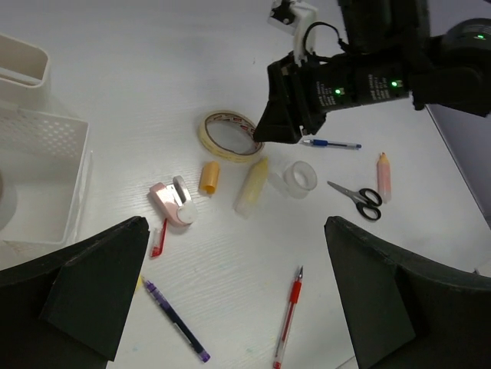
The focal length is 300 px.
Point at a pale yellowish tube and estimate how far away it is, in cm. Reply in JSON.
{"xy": [248, 199], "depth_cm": 43.2}
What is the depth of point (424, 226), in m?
0.582
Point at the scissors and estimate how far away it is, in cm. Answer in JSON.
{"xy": [360, 197], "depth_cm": 53.5}
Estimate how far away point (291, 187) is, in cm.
47.8
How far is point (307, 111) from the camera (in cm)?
35.3
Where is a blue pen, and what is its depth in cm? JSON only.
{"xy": [312, 142], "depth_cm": 53.0}
